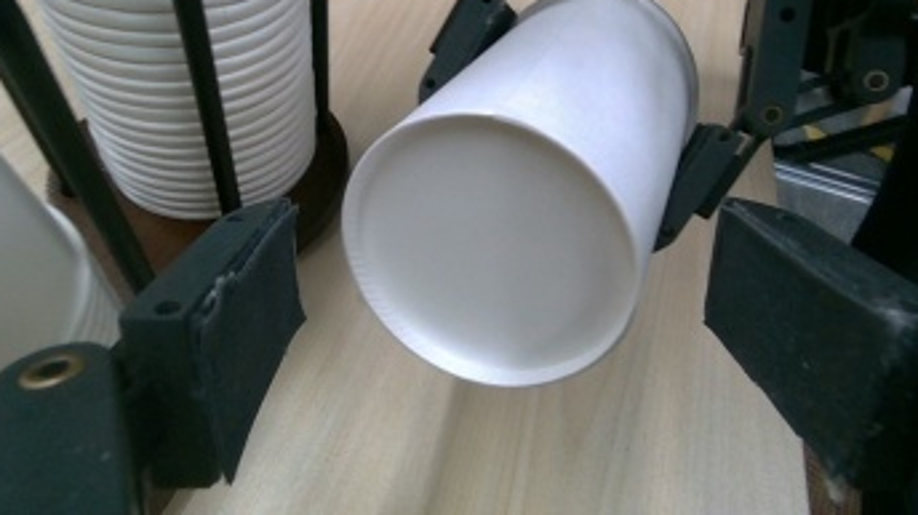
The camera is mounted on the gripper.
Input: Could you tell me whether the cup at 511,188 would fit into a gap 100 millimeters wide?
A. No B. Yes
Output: B. Yes
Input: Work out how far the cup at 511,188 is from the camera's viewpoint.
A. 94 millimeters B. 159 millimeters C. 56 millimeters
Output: A. 94 millimeters
